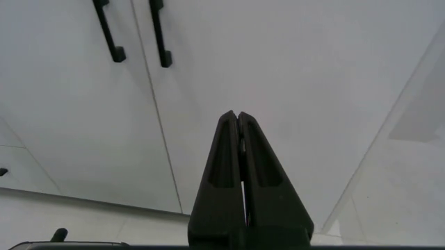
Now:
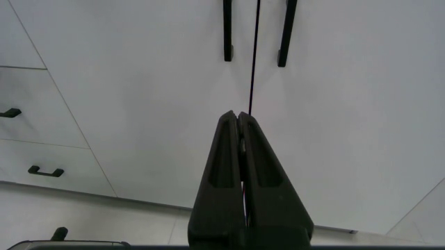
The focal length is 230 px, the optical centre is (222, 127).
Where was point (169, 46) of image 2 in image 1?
[65, 47]
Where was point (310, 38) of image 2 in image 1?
[187, 38]
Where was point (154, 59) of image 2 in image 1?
[55, 60]
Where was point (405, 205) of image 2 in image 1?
[329, 204]
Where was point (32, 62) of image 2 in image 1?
out of view
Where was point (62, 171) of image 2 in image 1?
[5, 170]
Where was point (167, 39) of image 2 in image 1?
[61, 40]
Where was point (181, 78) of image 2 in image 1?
[85, 78]
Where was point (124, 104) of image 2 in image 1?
[42, 104]
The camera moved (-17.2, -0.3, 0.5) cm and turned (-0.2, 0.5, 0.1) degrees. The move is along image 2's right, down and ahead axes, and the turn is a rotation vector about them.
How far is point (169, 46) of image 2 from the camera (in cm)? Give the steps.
In image 1: (65, 47)
Lens distortion: small
Without the rotation = (65, 47) rotated by (0.2, -0.5, -0.1) degrees = (62, 46)
Disparity in x = 62 - 169 = -107 px
Pixels from centre = 62 - 222 = -160 px
Depth = (focal length × move right - pixels from centre × move ahead) / disparity = (230 × (-17.2) - (-160) × 0.5) / (-107) = (-3956 - (-80)) / (-107) = -3876 / (-107) = 36.2 cm
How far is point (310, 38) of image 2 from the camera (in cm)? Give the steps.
In image 1: (187, 38)
Lens distortion: small
Without the rotation = (187, 38) rotated by (0.2, -0.5, -0.1) degrees = (185, 37)
Disparity in x = 185 - 310 = -125 px
Pixels from centre = 185 - 222 = -37 px
Depth = (focal length × move right - pixels from centre × move ahead) / disparity = (230 × (-17.2) - (-37) × 0.5) / (-125) = (-3956 - (-18.5)) / (-125) = -3937.5 / (-125) = 31.5 cm
